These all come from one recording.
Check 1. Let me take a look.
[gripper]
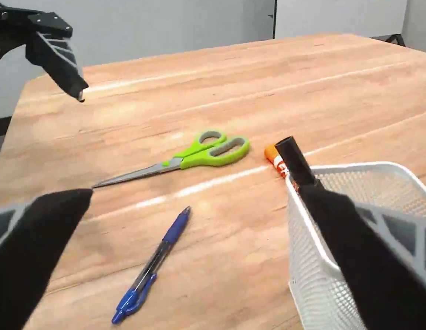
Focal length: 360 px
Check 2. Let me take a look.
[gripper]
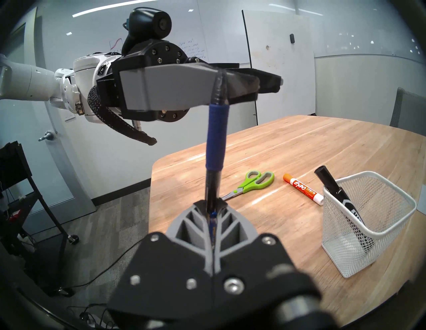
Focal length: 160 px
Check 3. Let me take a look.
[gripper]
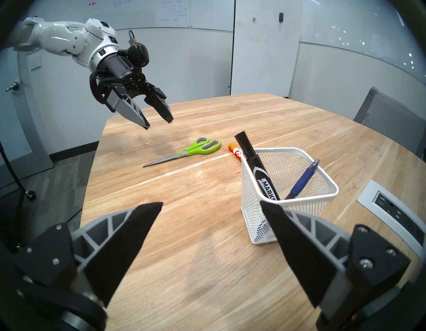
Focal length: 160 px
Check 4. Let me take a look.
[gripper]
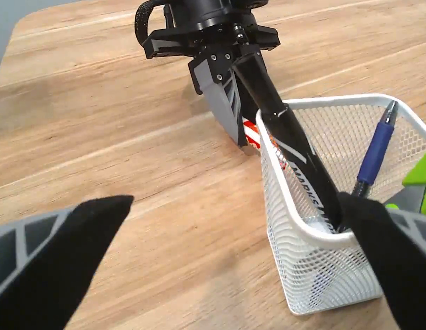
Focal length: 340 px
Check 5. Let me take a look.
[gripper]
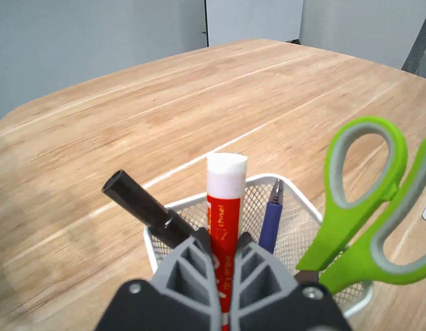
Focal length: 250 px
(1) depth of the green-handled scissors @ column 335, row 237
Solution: 0.113 m
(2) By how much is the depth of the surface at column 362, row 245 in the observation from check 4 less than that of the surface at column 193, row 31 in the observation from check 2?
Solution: 1.565 m
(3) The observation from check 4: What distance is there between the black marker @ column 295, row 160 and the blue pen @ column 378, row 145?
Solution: 0.057 m
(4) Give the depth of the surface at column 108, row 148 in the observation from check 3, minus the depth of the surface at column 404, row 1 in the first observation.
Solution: -2.040 m
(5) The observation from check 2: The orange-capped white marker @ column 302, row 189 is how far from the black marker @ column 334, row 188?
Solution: 0.167 m
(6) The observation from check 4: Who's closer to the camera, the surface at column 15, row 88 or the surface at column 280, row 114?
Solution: the surface at column 280, row 114
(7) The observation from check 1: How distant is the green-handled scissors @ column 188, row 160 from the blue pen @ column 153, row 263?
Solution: 0.159 m
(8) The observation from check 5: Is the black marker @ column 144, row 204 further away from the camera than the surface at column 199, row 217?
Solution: no
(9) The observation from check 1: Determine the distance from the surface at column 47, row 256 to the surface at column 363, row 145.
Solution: 0.485 m
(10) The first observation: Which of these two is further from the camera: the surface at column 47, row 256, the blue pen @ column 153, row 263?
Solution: the blue pen @ column 153, row 263
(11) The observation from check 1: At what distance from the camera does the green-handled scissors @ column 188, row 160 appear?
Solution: 0.452 m
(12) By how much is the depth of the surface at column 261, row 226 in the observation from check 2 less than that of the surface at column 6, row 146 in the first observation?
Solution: 0.200 m
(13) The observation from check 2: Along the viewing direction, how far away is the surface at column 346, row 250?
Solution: 0.182 m
